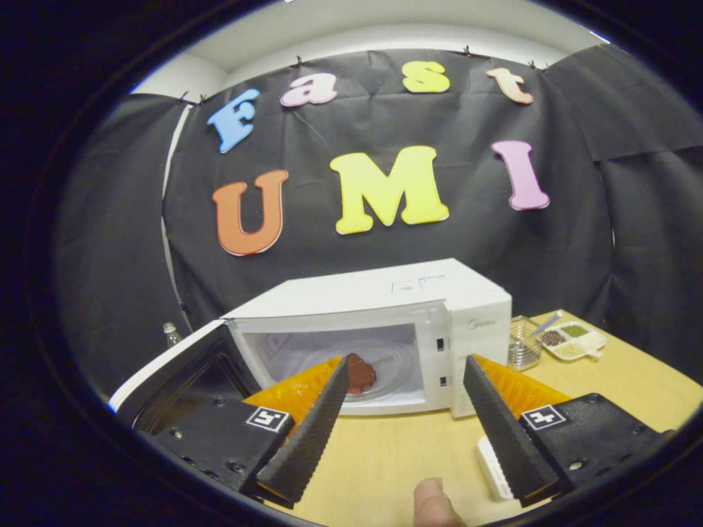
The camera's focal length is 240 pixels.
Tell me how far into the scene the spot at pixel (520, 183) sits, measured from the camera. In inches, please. 24.1 inches or so.
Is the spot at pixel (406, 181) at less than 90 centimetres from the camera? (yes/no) Yes.
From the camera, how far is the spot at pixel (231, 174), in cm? The depth is 71.4 centimetres.
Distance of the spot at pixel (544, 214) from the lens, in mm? The camera is 603 millimetres from the spot at pixel (544, 214).
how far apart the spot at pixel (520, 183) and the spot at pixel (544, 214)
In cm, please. Close to 15.5 centimetres.
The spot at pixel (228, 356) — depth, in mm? 305 millimetres.
